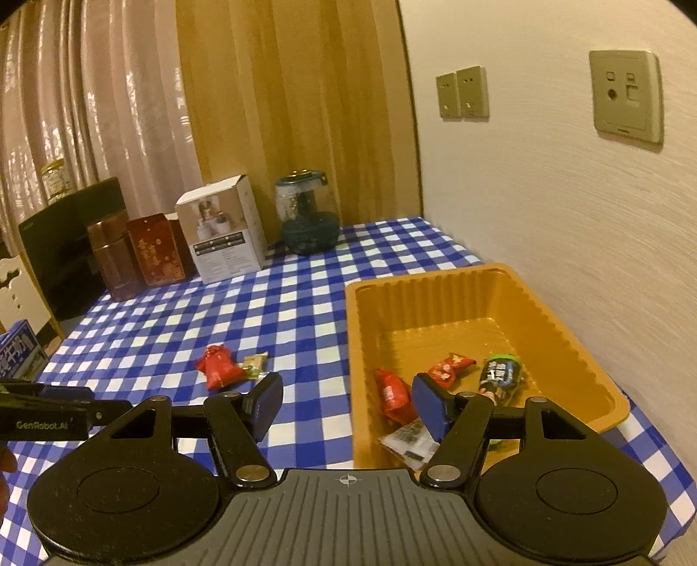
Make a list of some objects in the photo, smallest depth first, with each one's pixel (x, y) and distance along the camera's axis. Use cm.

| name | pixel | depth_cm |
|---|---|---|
| red snack packet | [397, 406] | 26.4 |
| red snack packet | [444, 373] | 32.0 |
| red snack packet | [218, 364] | 37.0 |
| small yellow packet | [253, 365] | 38.5 |
| yellow plastic bin | [404, 326] | 41.3 |
| white product box | [220, 221] | 58.6 |
| brown metal canister | [114, 254] | 59.1 |
| glass jar | [306, 206] | 61.8 |

